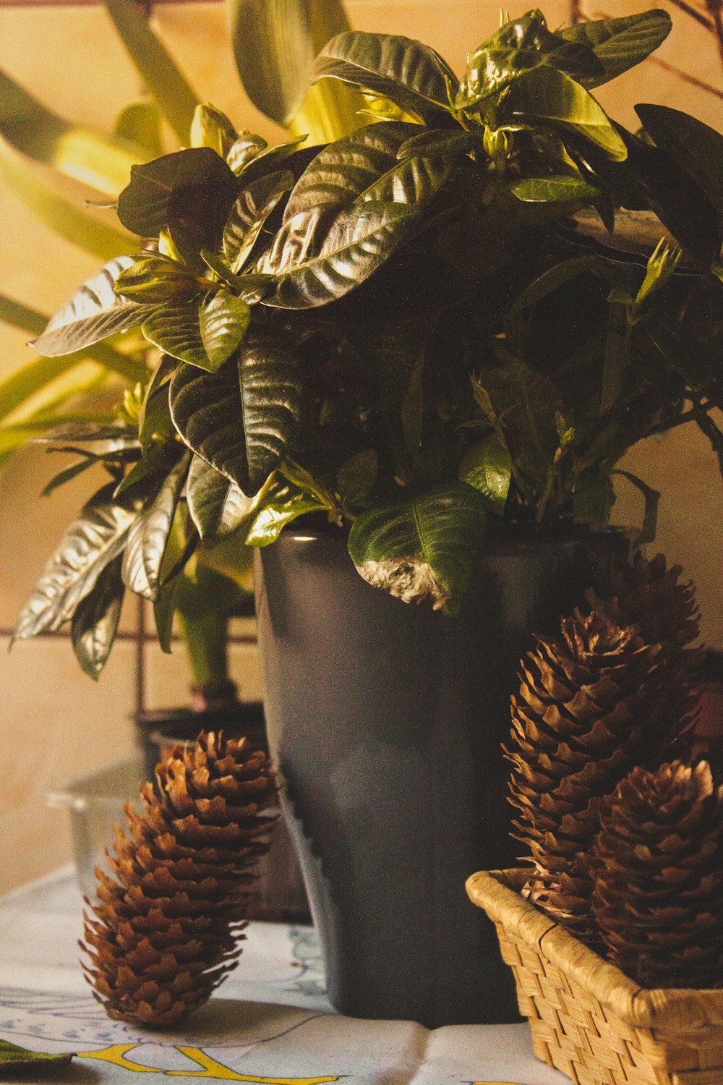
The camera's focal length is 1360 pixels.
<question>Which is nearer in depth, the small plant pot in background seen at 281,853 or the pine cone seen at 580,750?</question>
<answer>The pine cone</answer>
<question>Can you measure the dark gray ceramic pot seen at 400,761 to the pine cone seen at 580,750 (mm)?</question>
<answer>73 millimetres</answer>
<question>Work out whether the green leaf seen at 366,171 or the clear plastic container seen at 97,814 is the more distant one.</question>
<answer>The clear plastic container</answer>
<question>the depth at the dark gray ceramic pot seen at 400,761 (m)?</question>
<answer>0.496 metres</answer>
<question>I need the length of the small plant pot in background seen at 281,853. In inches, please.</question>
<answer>4.7 inches</answer>
